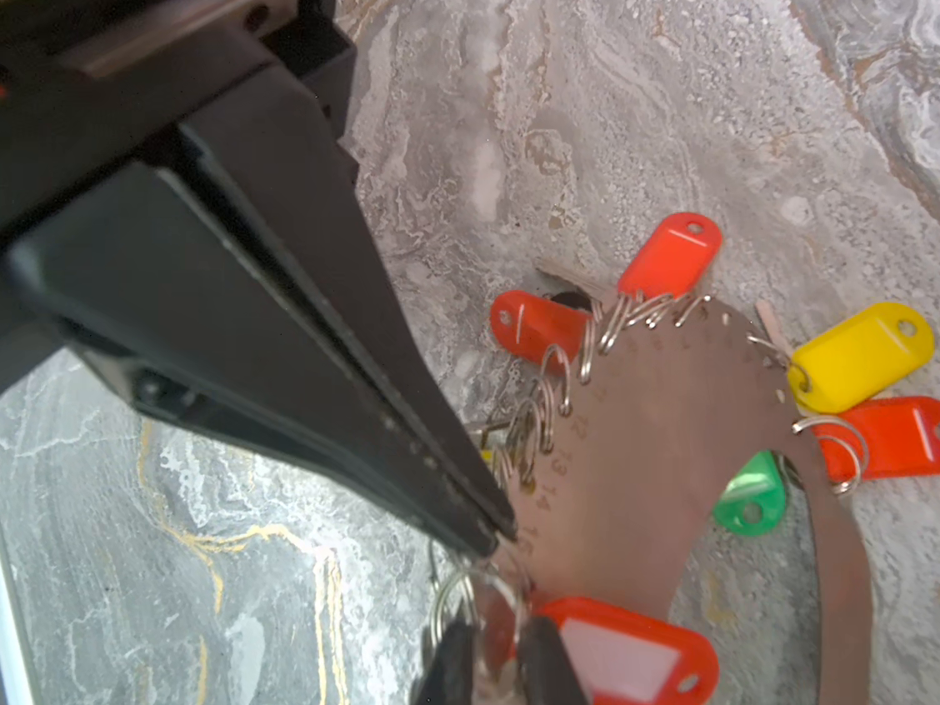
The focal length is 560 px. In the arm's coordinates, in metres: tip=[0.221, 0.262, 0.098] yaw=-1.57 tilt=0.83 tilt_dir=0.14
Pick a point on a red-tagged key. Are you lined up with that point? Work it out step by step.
Red-tagged key: at (625, 660)
Where the gripper would land if lowered vertically: (496, 644)
Gap right in the picture ~ 0.024 m
Gap up in the picture ~ -0.005 m
Picture right, in the arm's axes = (cos(yaw), sin(yaw)) = (cos(-1.57), sin(-1.57)) = (0.001, -1.000)
Picture up, in the arm's axes = (-sin(yaw), cos(yaw)) = (1.000, 0.001)
Move = gap right * picture right + gap up * picture up = 0.024 * (0.001, -1.000) + (-0.005) * (1.000, 0.001) = (-0.005, -0.024) m
Goal = tip + move = (0.221, 0.262) + (-0.005, -0.024) = (0.216, 0.238) m
Length of the move = sqrt((-0.005)**2 + (-0.024)**2) = 0.025 m
Lined up (within 0.02 m)? 0.025 >= 0.02, so no
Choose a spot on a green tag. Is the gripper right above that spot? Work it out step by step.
Green tag: at (753, 493)
Where the gripper would land if lowered vertically: (496, 644)
Gap right in the picture ~ 0.064 m
Gap up in the picture ~ 0.028 m
Picture right, in the arm's axes = (cos(yaw), sin(yaw)) = (cos(-1.57), sin(-1.57)) = (0.001, -1.000)
Picture up, in the arm's axes = (-sin(yaw), cos(yaw)) = (1.000, 0.001)
Move = gap right * picture right + gap up * picture up = 0.064 * (0.001, -1.000) + 0.028 * (1.000, 0.001) = (0.028, -0.064) m
Goal = tip + move = (0.221, 0.262) + (0.028, -0.064) = (0.249, 0.198) m
Length of the move = sqrt(0.028**2 + (-0.064)**2) = 0.070 m
Lined up (within 0.02 m)? 0.070 >= 0.02, so no
